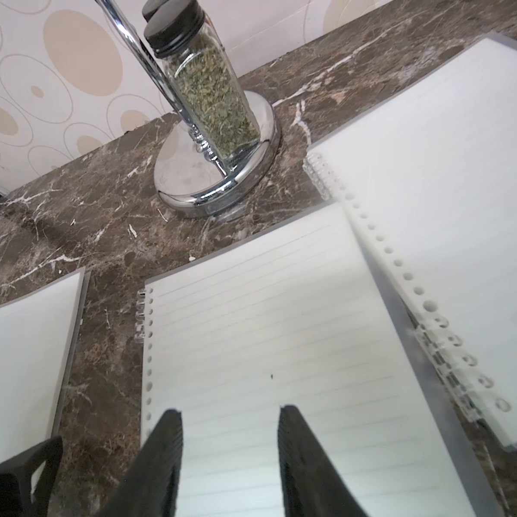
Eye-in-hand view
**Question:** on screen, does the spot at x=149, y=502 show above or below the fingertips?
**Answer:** In the photo, the spot at x=149, y=502 is below the fingertips.

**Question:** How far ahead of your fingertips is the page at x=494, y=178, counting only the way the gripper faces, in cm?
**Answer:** The axial distance from the jaws to the page at x=494, y=178 is 10.9 cm.

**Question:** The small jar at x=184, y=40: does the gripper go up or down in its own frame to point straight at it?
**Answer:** For pointing at the small jar at x=184, y=40, the required vertical shift in the gripper frame is up.

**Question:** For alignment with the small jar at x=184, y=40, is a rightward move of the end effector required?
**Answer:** Nope.

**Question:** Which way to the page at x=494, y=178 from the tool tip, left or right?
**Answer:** The page at x=494, y=178 lies to the gripper's right.

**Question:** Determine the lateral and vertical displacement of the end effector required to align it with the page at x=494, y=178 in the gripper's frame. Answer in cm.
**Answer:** The alignment correction needed for the page at x=494, y=178 in the gripper's frame is 15.4 cm right and 5.1 cm up.

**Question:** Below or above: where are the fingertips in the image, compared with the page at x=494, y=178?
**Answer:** The fingertips appear below the page at x=494, y=178 in the image.

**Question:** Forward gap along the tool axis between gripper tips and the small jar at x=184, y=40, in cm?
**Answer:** The remaining forward travel before the fingers are even with the small jar at x=184, y=40 is 16.4 cm.

